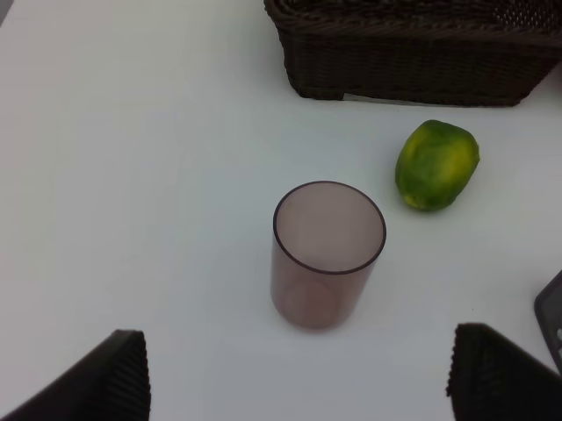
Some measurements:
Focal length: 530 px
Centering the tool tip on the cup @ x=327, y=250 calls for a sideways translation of 2.8cm to the right.
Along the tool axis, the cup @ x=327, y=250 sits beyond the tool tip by 24.1cm.
